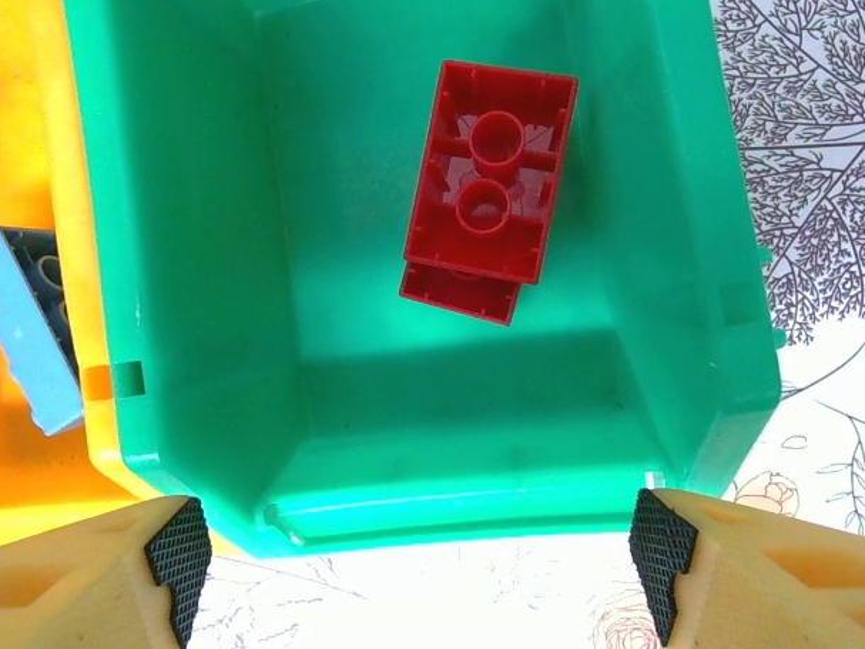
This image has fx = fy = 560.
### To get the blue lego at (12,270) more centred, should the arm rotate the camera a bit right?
no

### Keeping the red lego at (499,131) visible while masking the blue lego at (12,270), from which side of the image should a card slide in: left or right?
left

